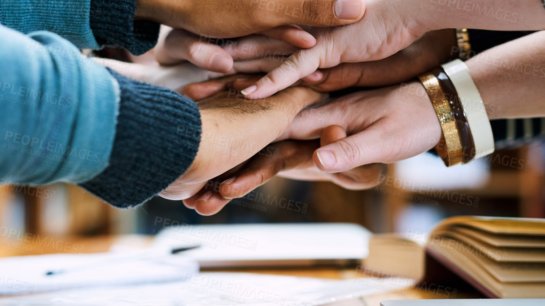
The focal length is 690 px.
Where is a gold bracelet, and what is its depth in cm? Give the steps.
Location: (445, 120)
Edge pixels: (429, 73), (455, 164)
Apparent size = sqrt((455 - 429)^2 + (164 - 73)^2) = 95 px
True size: about 7.5 cm
Distance from the camera = focal length * true size / apparent size = 690 * 7.5 / 95 = 54.5 cm
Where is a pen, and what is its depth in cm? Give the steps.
Location: (119, 258)
Edge pixels: (45, 274), (198, 244)
Apparent size = sqrt((198 - 45)^2 + (274 - 244)^2) = 156 px
True size: about 14.8 cm
Distance from the camera = focal length * true size / apparent size = 690 * 14.8 / 156 = 65.5 cm
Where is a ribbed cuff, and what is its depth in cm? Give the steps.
Location: (147, 143)
Edge pixels: (117, 205), (172, 91)
Apparent size = sqrt((172 - 117)^2 + (205 - 91)^2) = 127 px
True size: about 7.0 cm
Distance from the camera = focal length * true size / apparent size = 690 * 7.0 / 127 = 38.0 cm
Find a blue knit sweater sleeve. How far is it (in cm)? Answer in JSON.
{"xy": [120, 1], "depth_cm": 52.6}
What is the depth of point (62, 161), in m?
0.353
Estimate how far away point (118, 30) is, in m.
0.534
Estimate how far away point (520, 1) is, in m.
0.434
